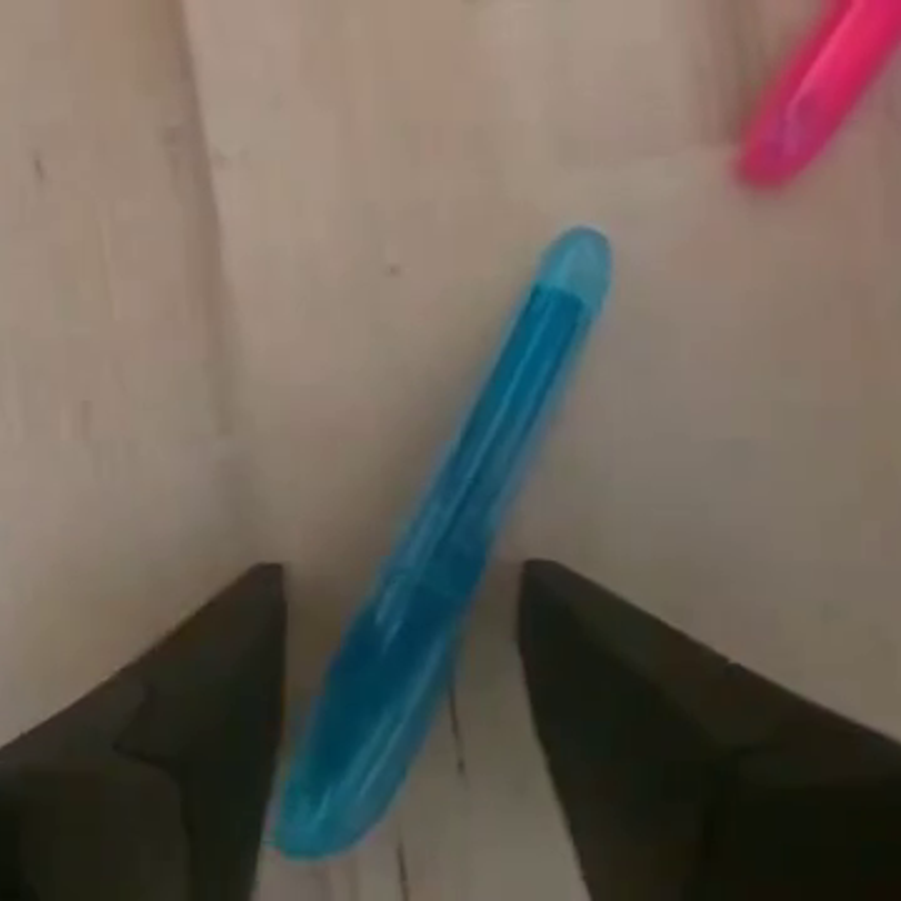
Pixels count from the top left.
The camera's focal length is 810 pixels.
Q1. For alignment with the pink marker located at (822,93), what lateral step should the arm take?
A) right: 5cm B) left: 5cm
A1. A

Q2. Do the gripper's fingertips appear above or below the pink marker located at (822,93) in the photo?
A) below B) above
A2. A

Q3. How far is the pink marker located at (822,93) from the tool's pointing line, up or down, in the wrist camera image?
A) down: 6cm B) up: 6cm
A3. B

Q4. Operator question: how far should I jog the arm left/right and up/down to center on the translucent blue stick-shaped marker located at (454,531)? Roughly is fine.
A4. Right: 1cm and up: 1cm.

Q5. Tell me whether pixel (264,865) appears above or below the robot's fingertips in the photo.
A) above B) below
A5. B

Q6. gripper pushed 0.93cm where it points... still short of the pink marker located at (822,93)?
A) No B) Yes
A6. B

